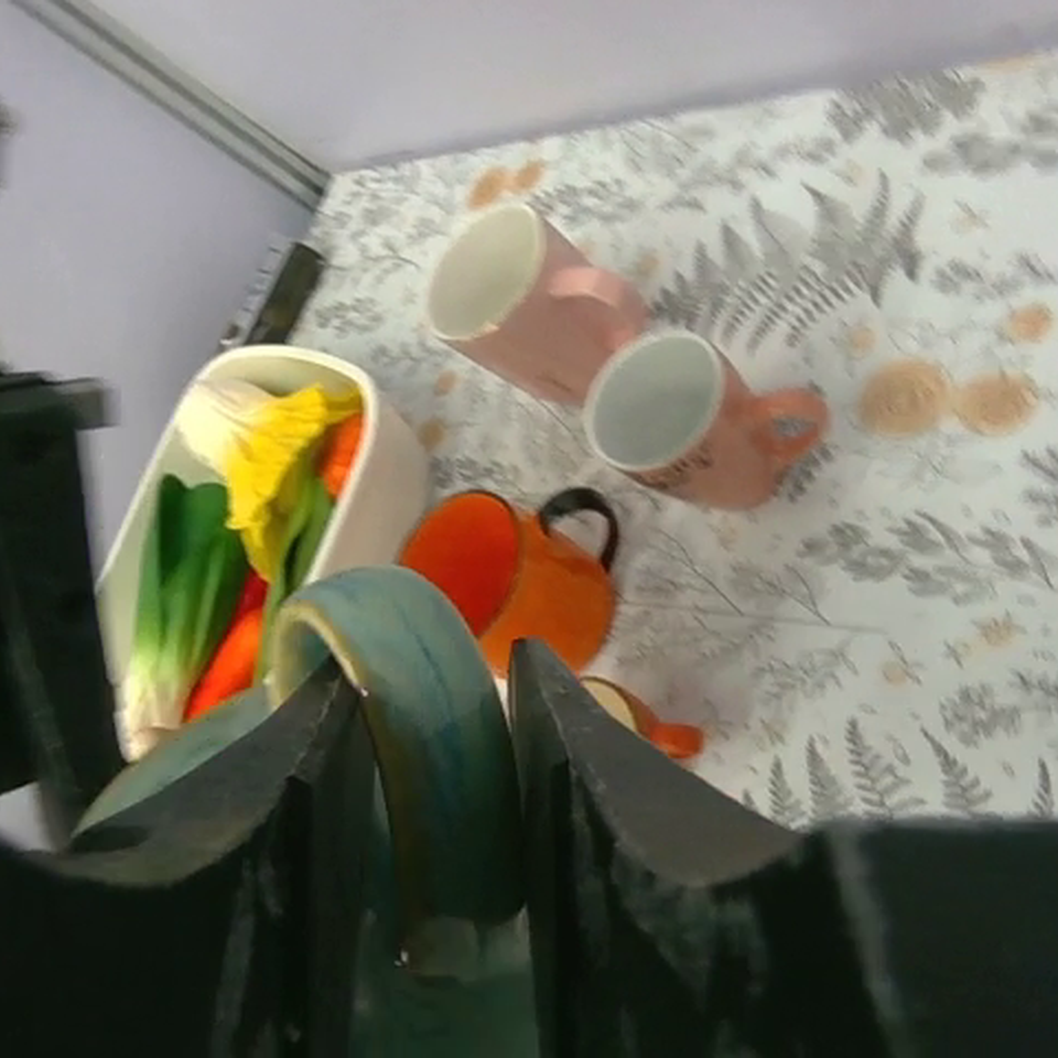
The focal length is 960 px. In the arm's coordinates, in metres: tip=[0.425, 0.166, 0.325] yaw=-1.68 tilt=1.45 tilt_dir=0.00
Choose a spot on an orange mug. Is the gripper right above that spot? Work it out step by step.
Orange mug: at (525, 585)
Spot straight below the gripper: (442, 656)
Offset right in the picture ≈ -0.149 m, ignoring height (the point only appears right of the landing spot because of the viewpoint)
Offset up in the picture ≈ 0.150 m
Picture right, in the arm's axes = (cos(yaw), sin(yaw)) = (cos(-1.68), sin(-1.68)) = (-0.109, -0.994)
Picture up, in the arm's axes = (-sin(yaw), cos(yaw)) = (0.994, -0.109)
Move = offset right · picture right + offset up · picture up = -0.149 · (-0.109, -0.994) + 0.150 · (0.994, -0.109) = (0.165, 0.132) m
New position = tip + move = (0.425, 0.166) + (0.165, 0.132) = (0.590, 0.298) m
Length of the move = √(0.165² + 0.132²) = 0.211 m
Lined up (within 0.02 m)? 0.211 ≥ 0.02, so no
